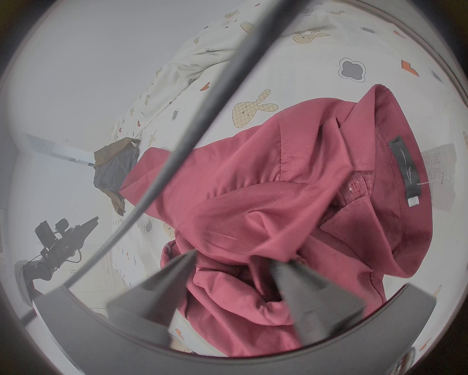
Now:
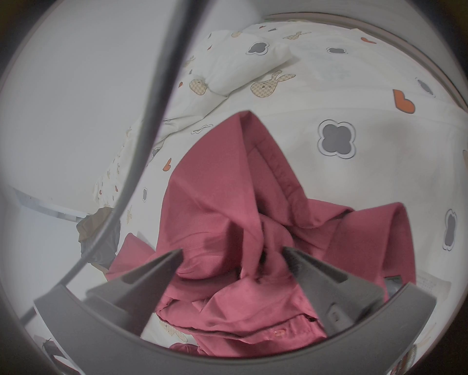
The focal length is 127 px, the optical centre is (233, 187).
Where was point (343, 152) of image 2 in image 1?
[355, 78]
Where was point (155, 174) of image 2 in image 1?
[190, 97]
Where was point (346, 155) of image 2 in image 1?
[357, 80]
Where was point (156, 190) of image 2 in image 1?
[190, 107]
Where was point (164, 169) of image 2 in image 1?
[201, 89]
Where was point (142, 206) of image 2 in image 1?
[170, 125]
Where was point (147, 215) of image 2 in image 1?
[175, 129]
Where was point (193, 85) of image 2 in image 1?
[243, 25]
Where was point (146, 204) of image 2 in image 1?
[175, 121]
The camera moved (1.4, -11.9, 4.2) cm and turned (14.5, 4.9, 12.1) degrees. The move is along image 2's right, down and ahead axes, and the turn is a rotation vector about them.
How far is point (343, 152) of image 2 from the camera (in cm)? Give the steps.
Match in image 1: (355, 78)
Lens distortion: too large to triangulate
Depth ~ 10.6 cm
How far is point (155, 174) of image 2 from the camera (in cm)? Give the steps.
Match in image 1: (190, 97)
Lens distortion: too large to triangulate
Depth ~ 33.3 cm
